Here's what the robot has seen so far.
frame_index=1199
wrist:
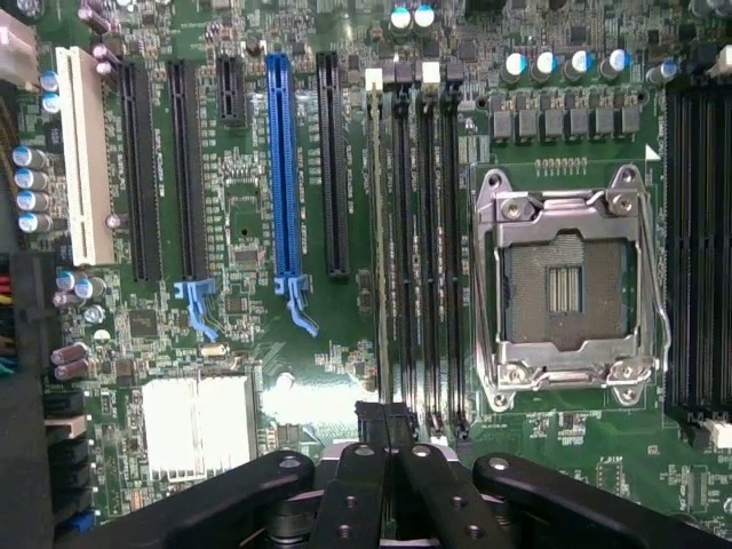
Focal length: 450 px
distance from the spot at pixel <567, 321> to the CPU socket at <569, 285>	1.6 cm
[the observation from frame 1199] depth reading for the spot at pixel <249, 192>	19.3 cm
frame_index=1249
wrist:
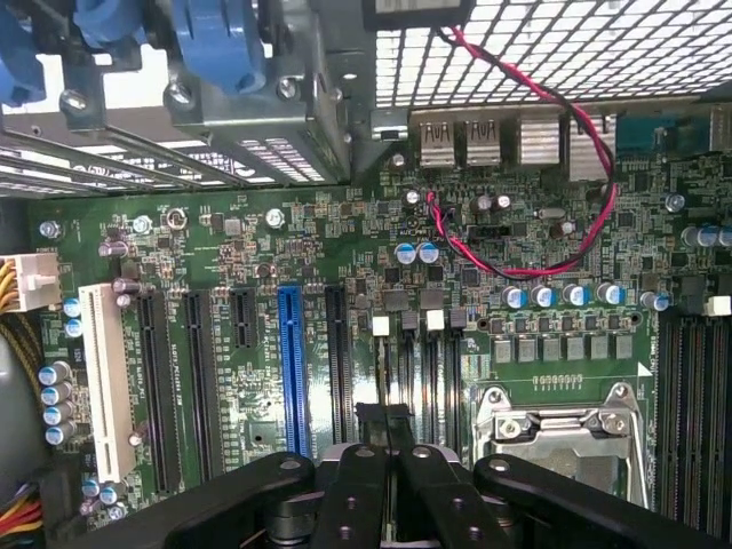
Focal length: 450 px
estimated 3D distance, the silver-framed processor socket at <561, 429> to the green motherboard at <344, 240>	12.5 cm
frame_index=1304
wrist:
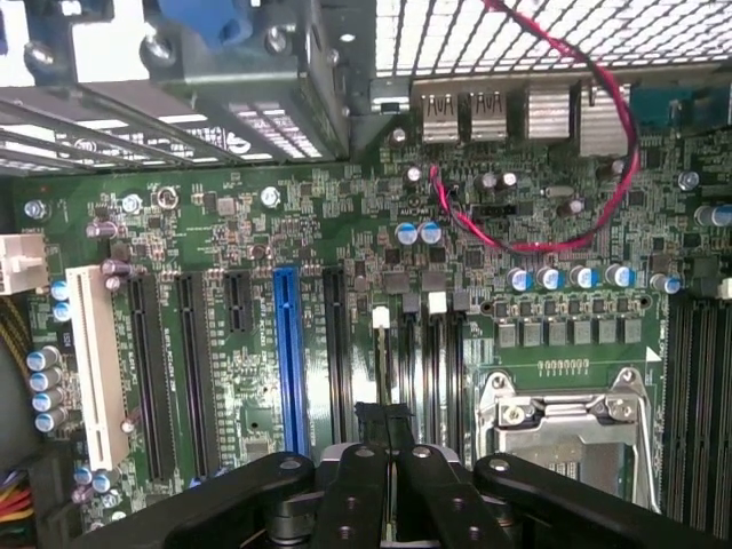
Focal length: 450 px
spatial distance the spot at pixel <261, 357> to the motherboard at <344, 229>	6.6 cm
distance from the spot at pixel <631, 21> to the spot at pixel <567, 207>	7.7 cm
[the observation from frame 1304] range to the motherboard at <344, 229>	18.8 cm
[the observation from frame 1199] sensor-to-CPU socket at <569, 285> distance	19.0 cm
